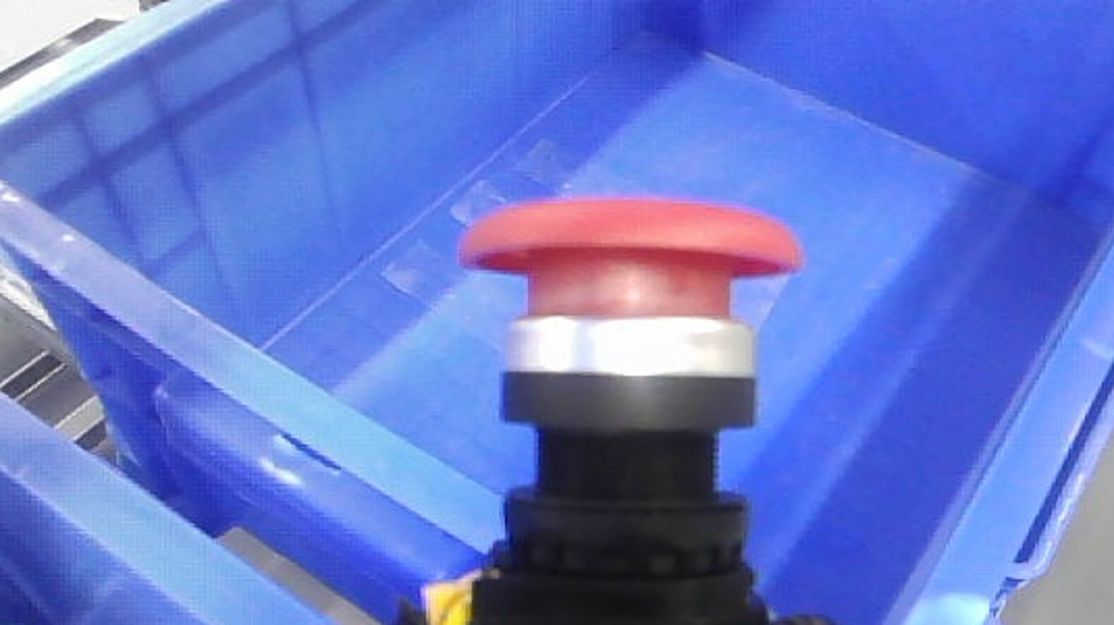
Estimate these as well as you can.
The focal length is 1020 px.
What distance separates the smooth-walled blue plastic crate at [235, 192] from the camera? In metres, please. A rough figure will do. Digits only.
0.40
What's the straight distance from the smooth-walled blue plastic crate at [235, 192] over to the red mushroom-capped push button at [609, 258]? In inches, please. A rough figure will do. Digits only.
13
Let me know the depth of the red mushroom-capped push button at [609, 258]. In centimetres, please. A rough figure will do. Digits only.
11
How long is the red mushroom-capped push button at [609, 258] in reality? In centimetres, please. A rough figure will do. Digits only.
4
